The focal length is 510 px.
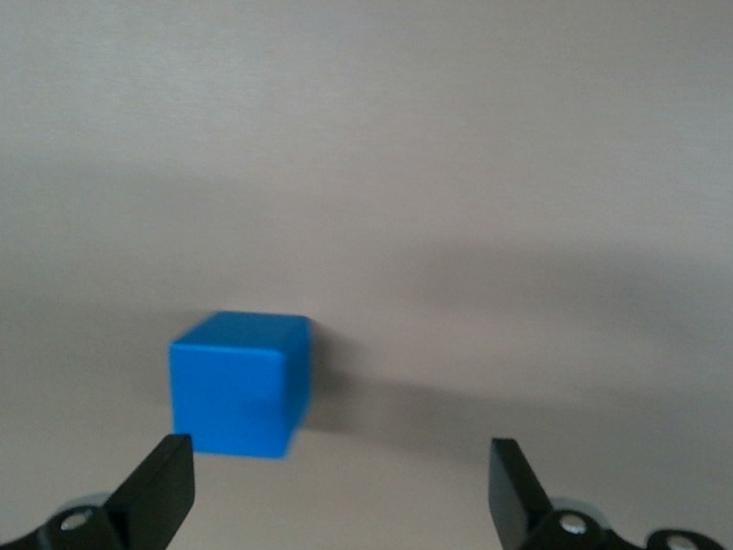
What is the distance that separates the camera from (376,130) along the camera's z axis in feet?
0.772

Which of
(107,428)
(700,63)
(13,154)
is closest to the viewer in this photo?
(700,63)

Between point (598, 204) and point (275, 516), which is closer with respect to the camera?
point (598, 204)

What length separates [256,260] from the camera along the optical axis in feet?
0.831

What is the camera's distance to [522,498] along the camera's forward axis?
11.6 cm

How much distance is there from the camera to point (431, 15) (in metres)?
0.223

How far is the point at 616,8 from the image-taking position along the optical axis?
215mm

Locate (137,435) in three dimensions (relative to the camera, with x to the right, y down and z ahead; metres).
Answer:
(-0.124, 0.087, 0.280)

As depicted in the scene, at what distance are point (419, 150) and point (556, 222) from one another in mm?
73

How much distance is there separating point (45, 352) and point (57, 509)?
0.310ft

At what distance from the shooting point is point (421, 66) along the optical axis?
0.228m

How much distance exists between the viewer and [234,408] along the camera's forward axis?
0.213 meters

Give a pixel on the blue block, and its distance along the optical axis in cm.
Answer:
[239, 383], 21.1 cm

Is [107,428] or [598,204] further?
[107,428]

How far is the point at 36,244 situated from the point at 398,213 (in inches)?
7.33

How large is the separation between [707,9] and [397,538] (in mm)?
297

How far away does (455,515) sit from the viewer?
271mm

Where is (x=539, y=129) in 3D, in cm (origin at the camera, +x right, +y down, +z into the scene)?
(7.9, -6.7, 22.8)
